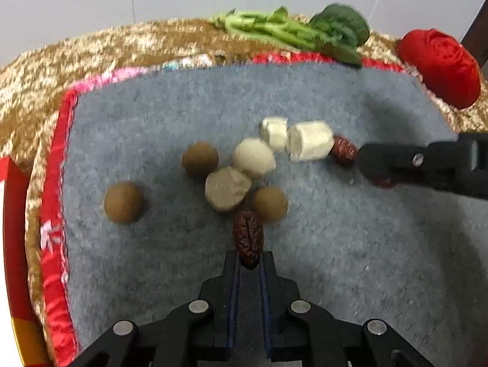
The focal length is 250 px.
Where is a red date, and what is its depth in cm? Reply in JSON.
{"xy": [247, 239], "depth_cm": 12.3}
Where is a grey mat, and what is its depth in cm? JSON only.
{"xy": [373, 243], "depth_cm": 15.5}
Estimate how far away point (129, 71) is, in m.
0.180
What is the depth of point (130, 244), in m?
0.125
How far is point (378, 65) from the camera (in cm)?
24.9
